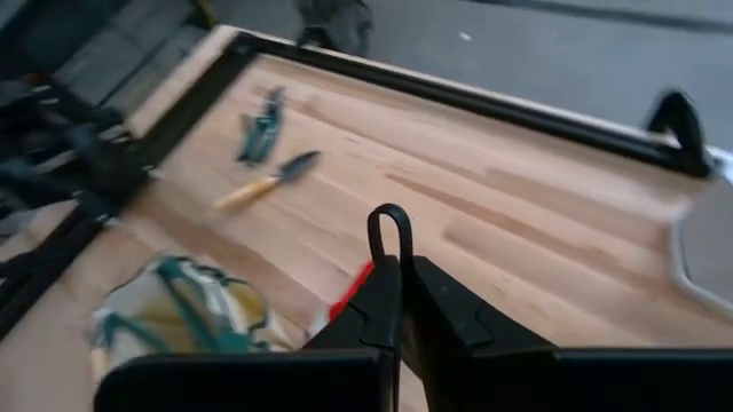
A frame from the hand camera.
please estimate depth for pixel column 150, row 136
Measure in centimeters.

around 69.0 centimeters

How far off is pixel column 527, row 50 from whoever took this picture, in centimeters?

around 163.0 centimeters

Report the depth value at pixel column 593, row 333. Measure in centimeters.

around 35.2 centimeters

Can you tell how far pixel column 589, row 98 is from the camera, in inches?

around 55.9 inches

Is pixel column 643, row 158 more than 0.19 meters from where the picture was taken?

yep

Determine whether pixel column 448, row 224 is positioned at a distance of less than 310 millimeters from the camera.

nope

